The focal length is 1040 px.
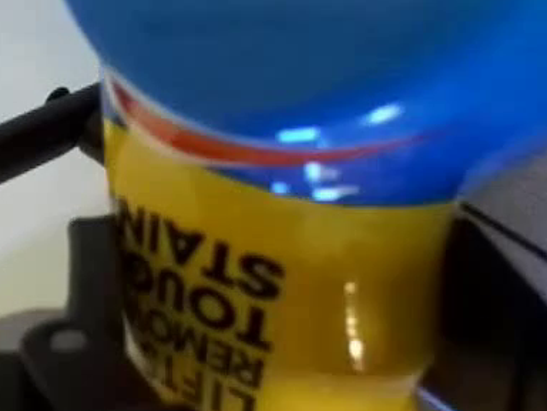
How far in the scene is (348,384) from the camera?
0.152 metres

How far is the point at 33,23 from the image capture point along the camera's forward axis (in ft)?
2.573

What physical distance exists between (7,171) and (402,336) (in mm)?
132

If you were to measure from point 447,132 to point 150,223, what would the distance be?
0.147 ft

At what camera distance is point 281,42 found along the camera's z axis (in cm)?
12.4

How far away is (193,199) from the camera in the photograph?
0.472 feet

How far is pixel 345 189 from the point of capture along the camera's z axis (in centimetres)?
13.8

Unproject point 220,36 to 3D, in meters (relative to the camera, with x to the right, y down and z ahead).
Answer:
(-0.007, -0.020, 0.126)

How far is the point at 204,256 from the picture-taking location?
146 millimetres

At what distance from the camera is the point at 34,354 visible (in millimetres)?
120

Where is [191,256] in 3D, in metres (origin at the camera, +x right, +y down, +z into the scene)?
(-0.012, 0.007, 0.147)

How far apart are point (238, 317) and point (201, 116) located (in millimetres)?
32

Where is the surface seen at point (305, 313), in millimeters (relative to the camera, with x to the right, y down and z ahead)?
(4, 15, 147)

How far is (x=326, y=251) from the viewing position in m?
0.143

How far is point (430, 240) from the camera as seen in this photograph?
5.92 inches
